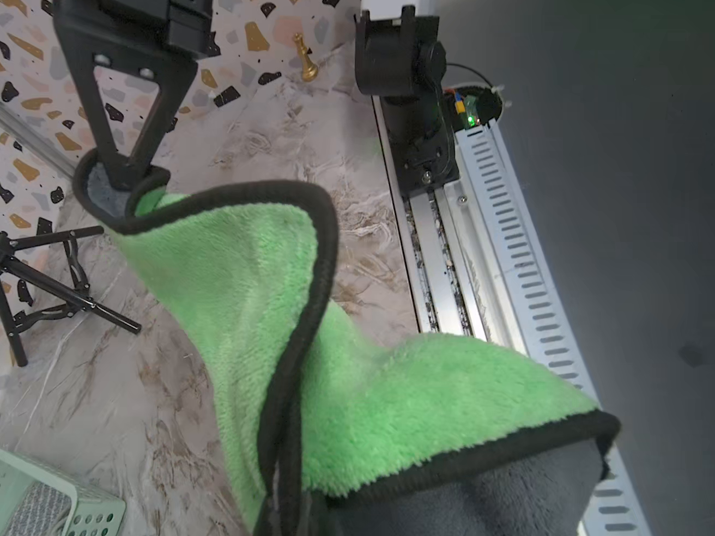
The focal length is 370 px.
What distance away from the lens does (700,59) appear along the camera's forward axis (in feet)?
1.55

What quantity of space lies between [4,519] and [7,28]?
73.9 centimetres

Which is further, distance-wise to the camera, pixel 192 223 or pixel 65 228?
pixel 65 228

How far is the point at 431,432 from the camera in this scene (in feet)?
0.34

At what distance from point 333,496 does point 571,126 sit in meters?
0.49

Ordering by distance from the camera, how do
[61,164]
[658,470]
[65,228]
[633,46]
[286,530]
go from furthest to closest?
[61,164], [65,228], [633,46], [658,470], [286,530]

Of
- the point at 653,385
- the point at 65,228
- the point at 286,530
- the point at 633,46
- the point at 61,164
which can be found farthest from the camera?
the point at 61,164

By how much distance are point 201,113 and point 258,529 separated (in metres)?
0.77

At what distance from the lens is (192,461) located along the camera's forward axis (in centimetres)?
38.2

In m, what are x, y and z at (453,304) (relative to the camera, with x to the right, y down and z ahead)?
(0.096, 0.039, 0.407)

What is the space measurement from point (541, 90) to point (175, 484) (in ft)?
2.03

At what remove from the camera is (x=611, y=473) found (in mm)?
310

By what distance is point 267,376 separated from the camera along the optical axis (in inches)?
4.14

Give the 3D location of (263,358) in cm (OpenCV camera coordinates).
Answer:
(-3.0, 2.7, 10.9)

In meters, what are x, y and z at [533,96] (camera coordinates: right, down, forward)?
(0.205, -0.191, 0.509)

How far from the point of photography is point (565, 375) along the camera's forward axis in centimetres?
35.1

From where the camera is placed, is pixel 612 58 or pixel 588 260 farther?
pixel 612 58

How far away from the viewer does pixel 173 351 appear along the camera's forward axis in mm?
462

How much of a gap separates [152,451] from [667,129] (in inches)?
25.66

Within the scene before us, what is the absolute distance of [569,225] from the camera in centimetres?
41.8

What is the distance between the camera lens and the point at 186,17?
169mm

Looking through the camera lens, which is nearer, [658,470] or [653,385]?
[658,470]

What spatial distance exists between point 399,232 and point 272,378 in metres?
0.38
